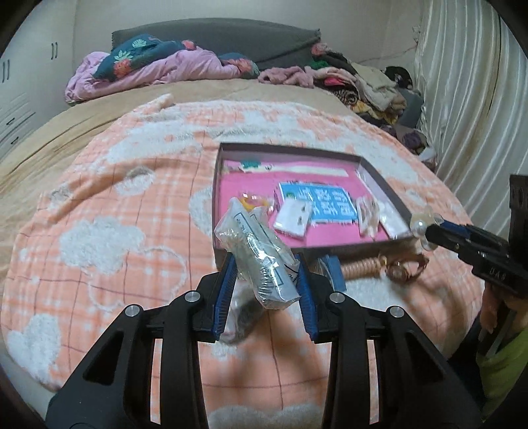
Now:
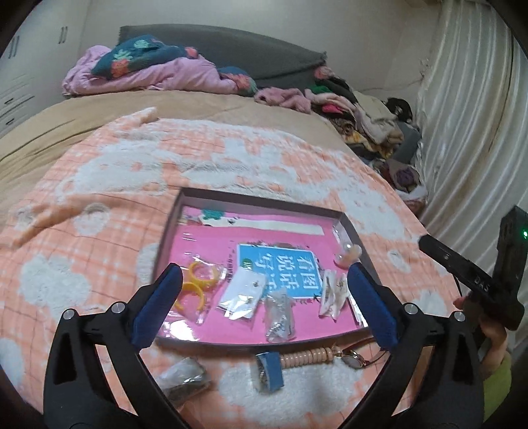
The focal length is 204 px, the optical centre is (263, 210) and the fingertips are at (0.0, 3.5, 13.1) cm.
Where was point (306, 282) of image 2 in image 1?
[342, 209]
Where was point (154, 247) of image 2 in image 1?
[204, 192]
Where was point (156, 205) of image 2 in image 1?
[198, 161]
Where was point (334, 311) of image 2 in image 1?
[372, 231]
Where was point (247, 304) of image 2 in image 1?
[298, 225]
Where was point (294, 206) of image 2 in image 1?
[320, 152]
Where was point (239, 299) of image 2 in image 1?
[290, 221]
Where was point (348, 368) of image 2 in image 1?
[395, 284]
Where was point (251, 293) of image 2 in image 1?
[300, 216]
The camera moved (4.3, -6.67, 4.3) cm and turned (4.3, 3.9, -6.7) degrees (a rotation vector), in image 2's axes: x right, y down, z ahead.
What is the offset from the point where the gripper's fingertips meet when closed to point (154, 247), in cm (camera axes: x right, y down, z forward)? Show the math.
Match in image 1: (204, 192)
Lens distortion: too large to triangulate
Depth by eye ≈ 24.7 cm
Right of the camera ≈ -14.9 cm
Down from the camera ≈ 5.1 cm
Offset = (right, down, depth) − fingertips = (-14.9, 5.1, 24.7) − (0.0, 3.5, 13.1) = (-14.9, 1.6, 11.6) cm
Between the fingers? no
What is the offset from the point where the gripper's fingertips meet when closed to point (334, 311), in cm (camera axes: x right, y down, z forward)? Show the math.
Match in image 1: (372, 231)
Lens distortion: too large to triangulate
Depth by eye ≈ 22.9 cm
Right of the camera ≈ 9.2 cm
Down from the camera ≈ 13.2 cm
Offset = (right, down, depth) − fingertips = (9.2, 13.2, 22.9) − (0.0, 3.5, 13.1) = (9.2, 9.7, 9.8) cm
Between the fingers? no
